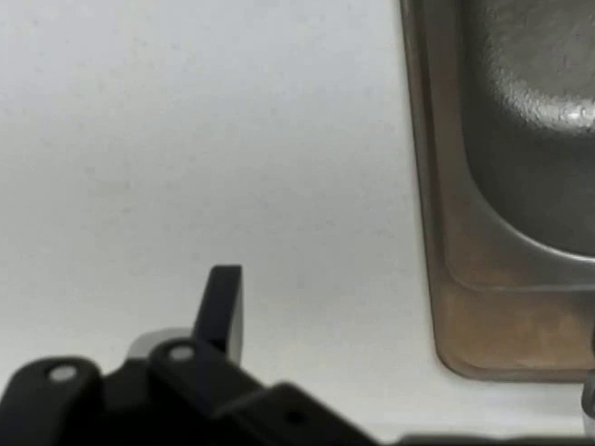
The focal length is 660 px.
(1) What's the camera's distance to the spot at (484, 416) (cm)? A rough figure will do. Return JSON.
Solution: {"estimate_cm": 51}
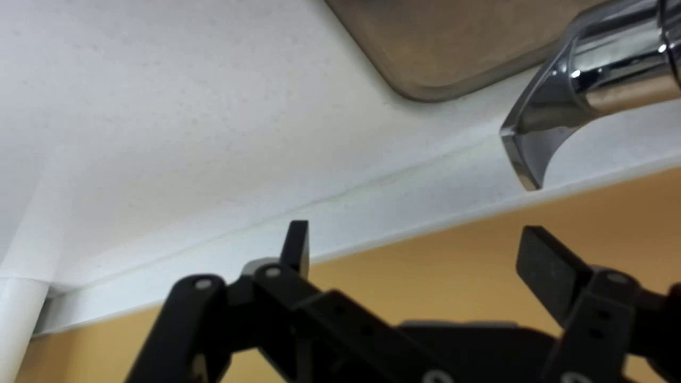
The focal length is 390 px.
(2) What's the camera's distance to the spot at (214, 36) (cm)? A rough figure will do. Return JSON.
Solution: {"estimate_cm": 21}
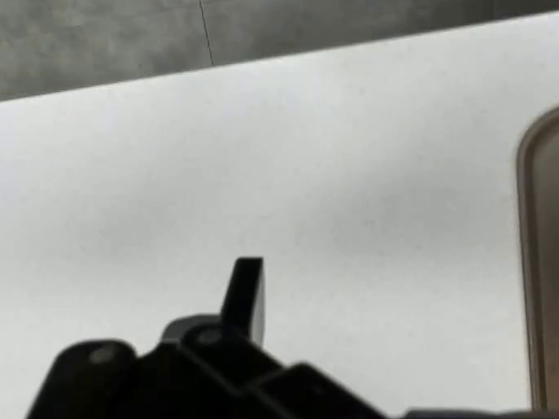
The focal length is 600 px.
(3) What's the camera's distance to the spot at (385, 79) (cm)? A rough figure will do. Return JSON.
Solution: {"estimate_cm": 40}
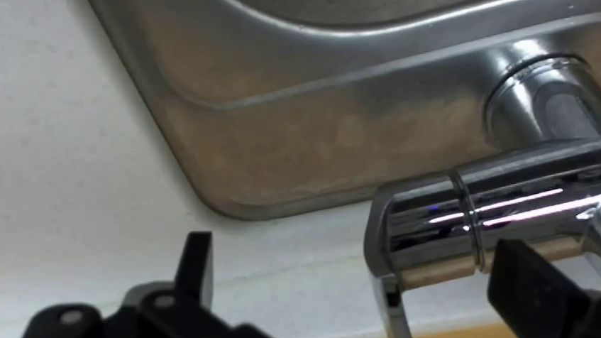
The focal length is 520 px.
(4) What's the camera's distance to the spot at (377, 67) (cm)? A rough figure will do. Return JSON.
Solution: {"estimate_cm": 26}
